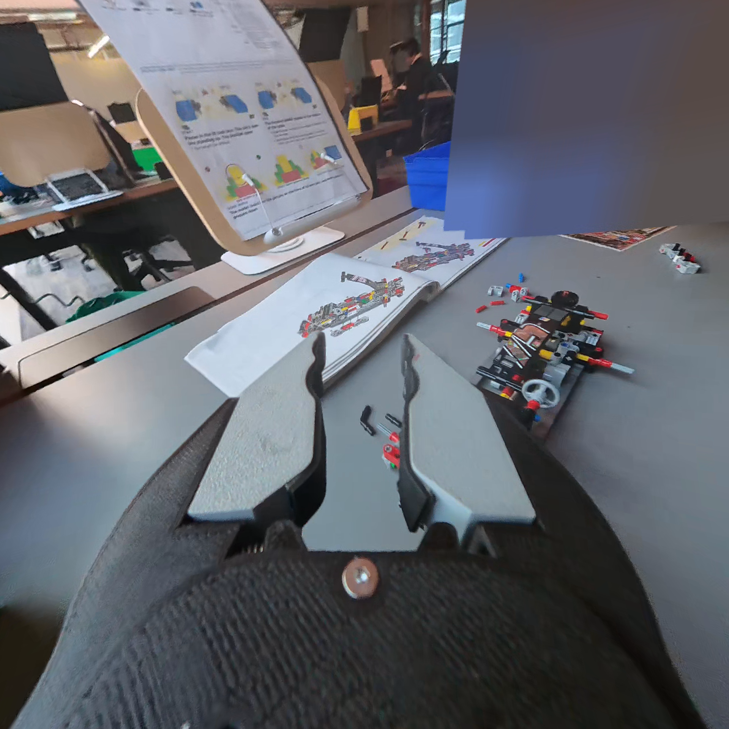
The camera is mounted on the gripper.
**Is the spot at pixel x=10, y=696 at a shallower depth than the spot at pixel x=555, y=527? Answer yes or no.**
no

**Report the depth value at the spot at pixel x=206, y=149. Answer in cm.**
approximately 42.6 centimeters

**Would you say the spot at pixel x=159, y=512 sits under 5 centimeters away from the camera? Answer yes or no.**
no

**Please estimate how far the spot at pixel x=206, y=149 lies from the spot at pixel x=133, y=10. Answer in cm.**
approximately 18.9 centimeters

